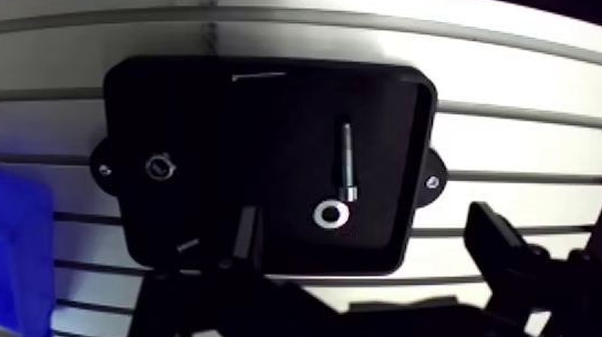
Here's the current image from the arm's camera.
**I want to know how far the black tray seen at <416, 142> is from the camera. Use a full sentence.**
The black tray seen at <416, 142> lies at roughly 26.3 cm from the camera.

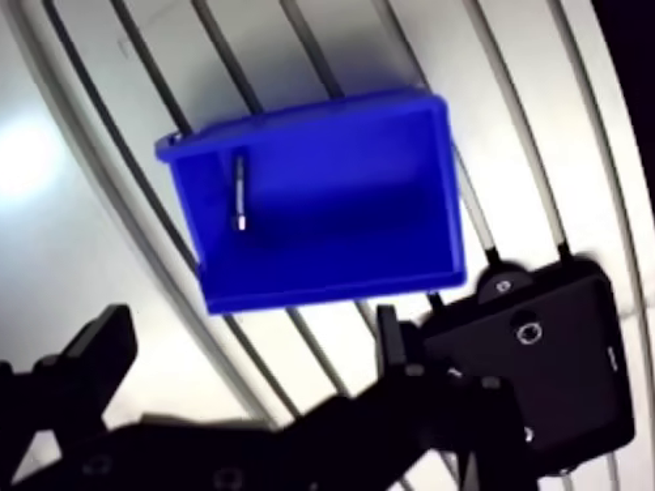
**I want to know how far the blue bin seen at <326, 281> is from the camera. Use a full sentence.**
The blue bin seen at <326, 281> lies at roughly 28.7 cm from the camera.

